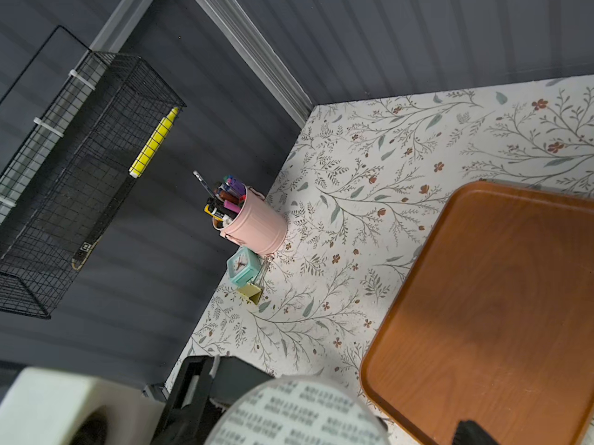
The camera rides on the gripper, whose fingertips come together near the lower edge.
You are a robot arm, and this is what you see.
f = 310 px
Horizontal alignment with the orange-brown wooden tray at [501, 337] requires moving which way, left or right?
Right!
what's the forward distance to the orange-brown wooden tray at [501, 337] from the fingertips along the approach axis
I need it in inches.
8.2 in more.
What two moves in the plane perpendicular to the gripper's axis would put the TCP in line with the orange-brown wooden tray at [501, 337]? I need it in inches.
Move the gripper 7.3 in to the right and 5.2 in down.
